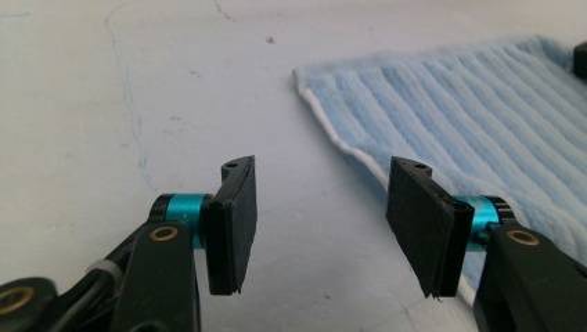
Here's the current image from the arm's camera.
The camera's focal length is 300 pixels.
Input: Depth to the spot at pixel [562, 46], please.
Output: Close to 267 mm.
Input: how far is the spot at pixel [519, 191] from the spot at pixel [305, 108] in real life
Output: It's about 125 mm.
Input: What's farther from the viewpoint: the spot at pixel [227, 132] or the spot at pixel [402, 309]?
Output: The more distant is the spot at pixel [227, 132].
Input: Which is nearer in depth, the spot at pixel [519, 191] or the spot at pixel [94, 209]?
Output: The nearer one is the spot at pixel [94, 209].
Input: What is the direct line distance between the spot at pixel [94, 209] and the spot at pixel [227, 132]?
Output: Best guess: 65 mm.
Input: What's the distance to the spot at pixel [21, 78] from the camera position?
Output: I'd estimate 147 mm.
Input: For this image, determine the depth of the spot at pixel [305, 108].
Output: I'd estimate 169 mm.
